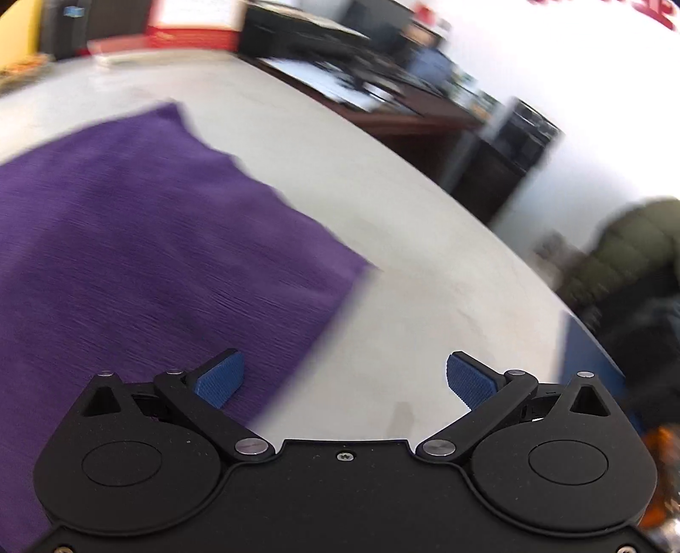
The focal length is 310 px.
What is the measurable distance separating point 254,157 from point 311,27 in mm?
626

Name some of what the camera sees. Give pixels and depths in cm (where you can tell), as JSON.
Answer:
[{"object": "dark green jacket", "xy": [629, 255]}, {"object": "towel", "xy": [149, 255], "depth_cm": 16.5}]

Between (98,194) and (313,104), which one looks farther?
(313,104)

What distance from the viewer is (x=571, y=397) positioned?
6.4cm

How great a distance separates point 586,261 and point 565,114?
37.31 inches

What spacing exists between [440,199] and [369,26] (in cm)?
124.6

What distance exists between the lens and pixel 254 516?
0.036m

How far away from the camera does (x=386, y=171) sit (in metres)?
0.374

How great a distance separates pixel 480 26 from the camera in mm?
1256

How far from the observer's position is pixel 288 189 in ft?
0.894

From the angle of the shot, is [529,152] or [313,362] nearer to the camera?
[313,362]

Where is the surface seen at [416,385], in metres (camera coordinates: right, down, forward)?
(0.045, 0.068, 0.187)

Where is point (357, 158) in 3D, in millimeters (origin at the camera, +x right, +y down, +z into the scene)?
(16, -144, 367)

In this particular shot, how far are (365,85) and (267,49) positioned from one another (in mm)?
267

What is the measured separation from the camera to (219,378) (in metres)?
0.105

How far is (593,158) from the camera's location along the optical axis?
1.183 m

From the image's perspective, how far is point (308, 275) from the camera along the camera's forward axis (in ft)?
0.667

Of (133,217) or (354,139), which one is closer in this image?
(133,217)
